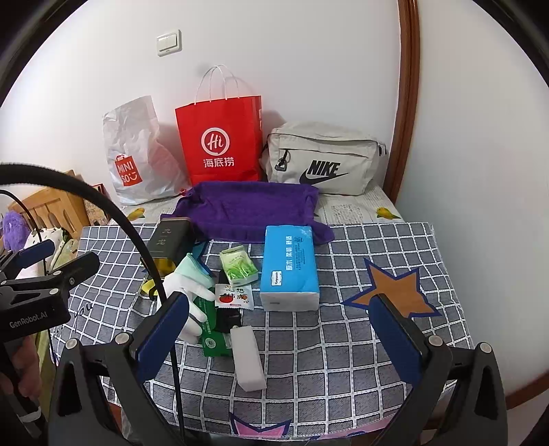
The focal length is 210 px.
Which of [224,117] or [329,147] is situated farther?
[329,147]

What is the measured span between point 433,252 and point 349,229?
0.224 metres

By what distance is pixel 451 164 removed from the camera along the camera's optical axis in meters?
0.423

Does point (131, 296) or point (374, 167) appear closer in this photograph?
point (131, 296)

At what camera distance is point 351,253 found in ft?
1.393

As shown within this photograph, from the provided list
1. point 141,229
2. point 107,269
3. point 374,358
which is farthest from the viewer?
point 141,229

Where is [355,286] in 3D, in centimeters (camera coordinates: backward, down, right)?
(-36.2, 9.8, 14.0)

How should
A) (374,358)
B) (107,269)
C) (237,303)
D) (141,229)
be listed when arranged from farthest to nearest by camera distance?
(141,229) > (107,269) > (237,303) > (374,358)

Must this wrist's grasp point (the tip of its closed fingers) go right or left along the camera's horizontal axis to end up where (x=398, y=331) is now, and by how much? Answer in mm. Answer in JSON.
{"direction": "right", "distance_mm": 48}

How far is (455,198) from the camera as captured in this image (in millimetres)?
426

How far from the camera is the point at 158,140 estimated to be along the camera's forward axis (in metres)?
0.512

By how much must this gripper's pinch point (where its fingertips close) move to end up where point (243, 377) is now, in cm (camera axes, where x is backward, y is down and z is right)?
(-7.1, 13.1, -4.3)

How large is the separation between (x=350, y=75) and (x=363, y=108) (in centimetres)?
12.5

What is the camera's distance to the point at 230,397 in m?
0.215

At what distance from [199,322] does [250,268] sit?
13.5 cm

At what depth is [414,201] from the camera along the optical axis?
0.644 metres

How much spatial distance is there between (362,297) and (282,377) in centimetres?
19.2

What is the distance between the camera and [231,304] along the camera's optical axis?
31.9 centimetres

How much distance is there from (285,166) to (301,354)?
1.553 feet

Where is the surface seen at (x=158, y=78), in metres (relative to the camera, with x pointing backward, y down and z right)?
(-0.492, -0.537, -0.419)

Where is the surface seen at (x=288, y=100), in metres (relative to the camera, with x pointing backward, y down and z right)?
(-0.592, -0.433, 0.031)

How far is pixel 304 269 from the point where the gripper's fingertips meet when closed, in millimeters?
197

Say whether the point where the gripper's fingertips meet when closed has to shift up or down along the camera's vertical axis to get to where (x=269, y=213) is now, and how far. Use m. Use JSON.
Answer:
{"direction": "up", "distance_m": 0.086}

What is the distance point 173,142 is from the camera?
655mm

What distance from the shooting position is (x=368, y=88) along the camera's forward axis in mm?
550

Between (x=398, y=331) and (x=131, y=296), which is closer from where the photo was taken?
(x=398, y=331)

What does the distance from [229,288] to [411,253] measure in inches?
15.67
